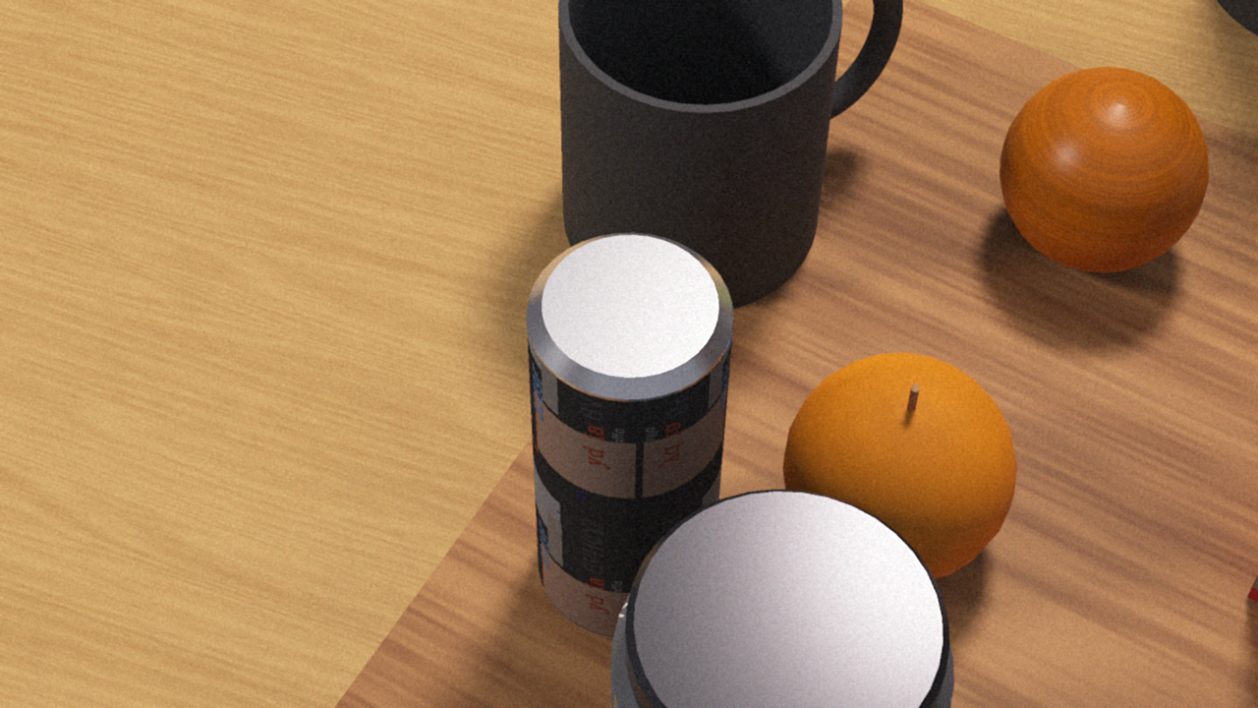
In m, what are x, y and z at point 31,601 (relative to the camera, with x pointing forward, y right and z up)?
(0.668, -0.179, -0.074)

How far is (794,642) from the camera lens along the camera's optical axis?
1.709 feet

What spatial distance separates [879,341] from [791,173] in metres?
0.070

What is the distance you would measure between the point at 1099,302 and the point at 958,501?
0.136 metres

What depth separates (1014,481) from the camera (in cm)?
65.1

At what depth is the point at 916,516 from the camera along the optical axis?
628 mm

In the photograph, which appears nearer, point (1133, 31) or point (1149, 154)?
point (1149, 154)

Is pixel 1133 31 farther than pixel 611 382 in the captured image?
Yes

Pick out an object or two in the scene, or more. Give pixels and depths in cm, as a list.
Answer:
- can (622, 411): 55.9 cm

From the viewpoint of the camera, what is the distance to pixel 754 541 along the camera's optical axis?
1.761 ft

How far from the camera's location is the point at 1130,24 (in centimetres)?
81.0

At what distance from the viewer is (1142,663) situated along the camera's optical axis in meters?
0.659

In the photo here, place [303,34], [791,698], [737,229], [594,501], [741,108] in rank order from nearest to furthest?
[791,698] → [594,501] → [741,108] → [737,229] → [303,34]

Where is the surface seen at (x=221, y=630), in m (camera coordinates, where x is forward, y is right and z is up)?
(0.663, -0.121, -0.082)

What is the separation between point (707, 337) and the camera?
22.08 inches

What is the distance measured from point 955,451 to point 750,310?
123 millimetres

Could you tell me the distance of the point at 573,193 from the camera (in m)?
0.720

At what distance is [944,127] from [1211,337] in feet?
0.395
